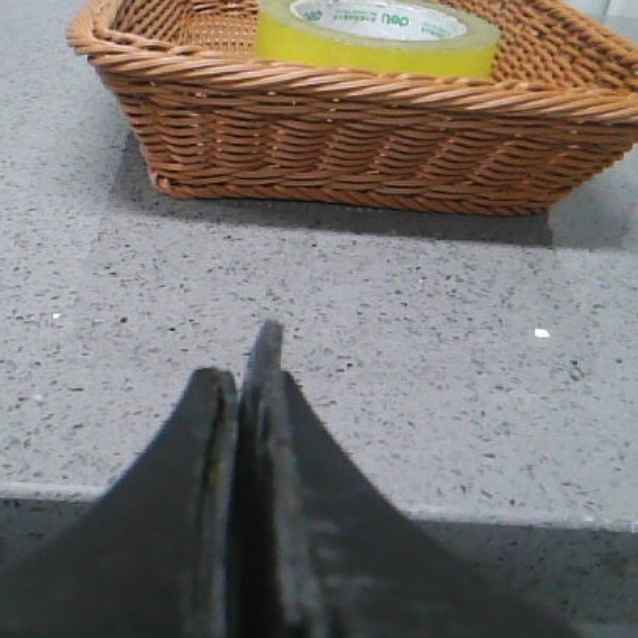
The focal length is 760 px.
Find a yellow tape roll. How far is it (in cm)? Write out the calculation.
Location: (312, 27)
Edge pixels: (259, 20), (496, 43)
Apparent span = sqrt((496 - 259)^2 + (43 - 20)^2) = 238 px
True span ≈ 10.3 cm
Depth = focal length * true span / apparent span = 760 * 10.3 / 238 = 32.9 cm
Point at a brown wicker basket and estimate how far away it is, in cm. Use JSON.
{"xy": [228, 122], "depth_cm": 28.1}
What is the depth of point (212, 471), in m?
0.090
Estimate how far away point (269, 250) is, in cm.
28.9
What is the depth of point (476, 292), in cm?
27.6
